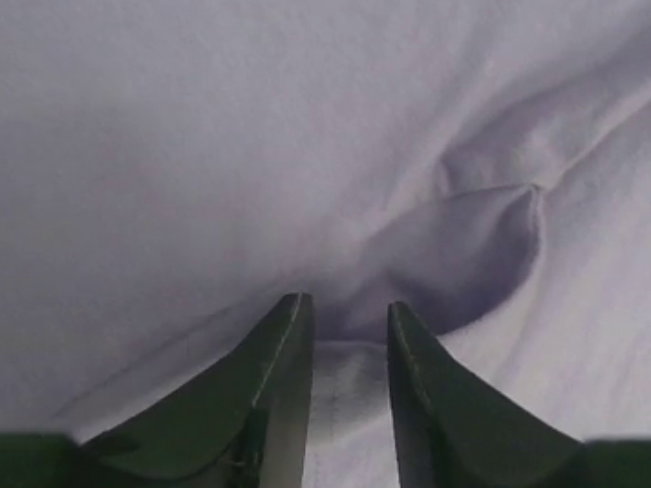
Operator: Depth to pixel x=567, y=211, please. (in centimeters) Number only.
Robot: 19.2
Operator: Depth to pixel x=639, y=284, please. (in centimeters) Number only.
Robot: 23.3
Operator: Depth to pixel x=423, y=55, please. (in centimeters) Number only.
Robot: 15.1
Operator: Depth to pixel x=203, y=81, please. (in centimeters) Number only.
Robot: 12.8
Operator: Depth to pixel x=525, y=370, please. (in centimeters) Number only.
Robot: 21.5
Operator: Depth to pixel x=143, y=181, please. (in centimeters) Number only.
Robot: 13.0
